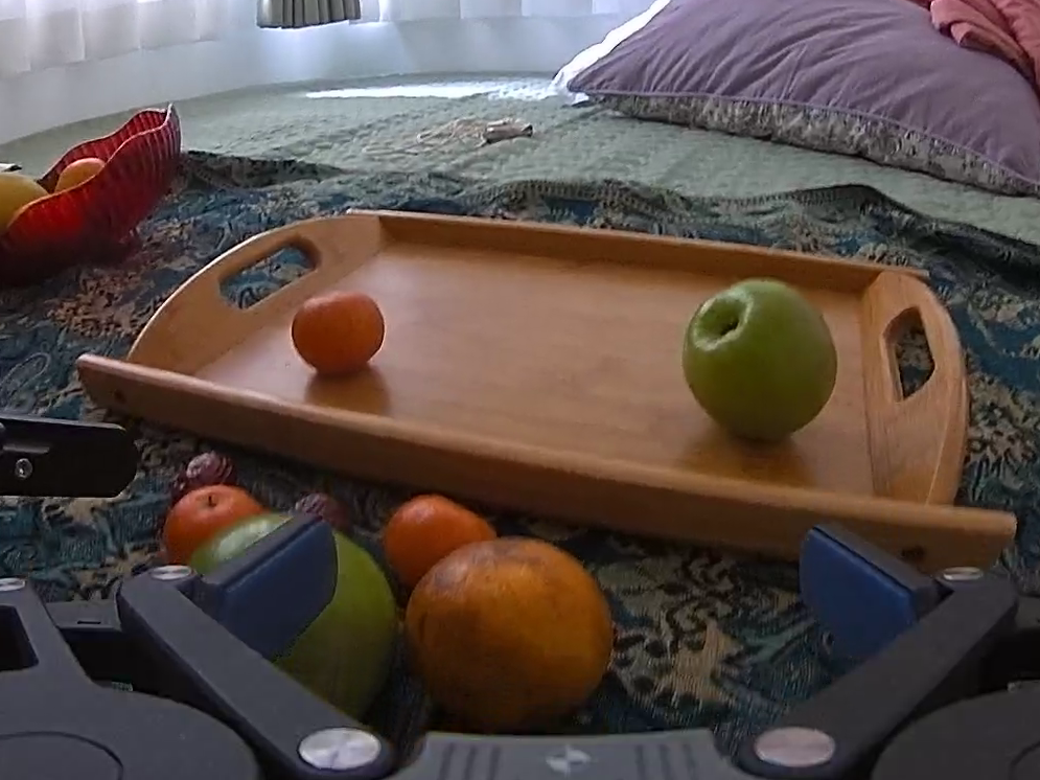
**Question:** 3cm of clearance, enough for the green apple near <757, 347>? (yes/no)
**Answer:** No

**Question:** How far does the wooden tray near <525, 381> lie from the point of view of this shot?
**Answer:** About 33.3cm from the camera.

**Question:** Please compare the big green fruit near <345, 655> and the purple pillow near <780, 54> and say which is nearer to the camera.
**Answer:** Pretty sure it's the big green fruit.

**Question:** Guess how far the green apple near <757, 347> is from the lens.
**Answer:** Roughly 26.4cm.

